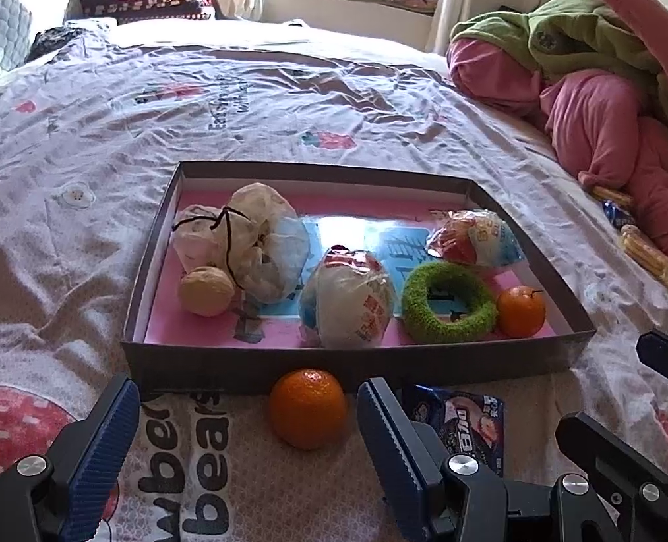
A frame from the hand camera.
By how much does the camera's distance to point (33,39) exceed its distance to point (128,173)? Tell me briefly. Close to 50.1 cm.
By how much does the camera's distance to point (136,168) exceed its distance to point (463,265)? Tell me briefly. Close to 6.7 cm.
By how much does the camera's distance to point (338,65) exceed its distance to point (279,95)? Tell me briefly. Close to 22.4 cm.
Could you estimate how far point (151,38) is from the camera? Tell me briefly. It's about 95.2 cm away.
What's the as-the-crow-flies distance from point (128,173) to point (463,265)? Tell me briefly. 31.4 cm
